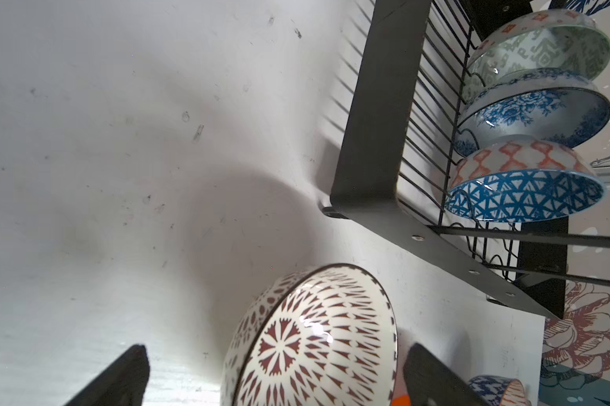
In the image, the sideways direction toward the black dish rack at column 478, row 8 for the gripper is right.
In image coordinates, the gripper lies on the following side of the white dark-patterned bowl at column 551, row 38: left.
Horizontally, the gripper falls on this side of the blue-white floral bowl at column 548, row 104 in the photo: left
The white dark-patterned bowl at column 551, row 38 is the target; the vertical direction the blue-white floral bowl at column 548, row 104 needs to travel in the image is up.
The black dish rack at column 478, row 8 is the target; the vertical direction the blue-white floral bowl at column 548, row 104 needs to travel in the image is up.
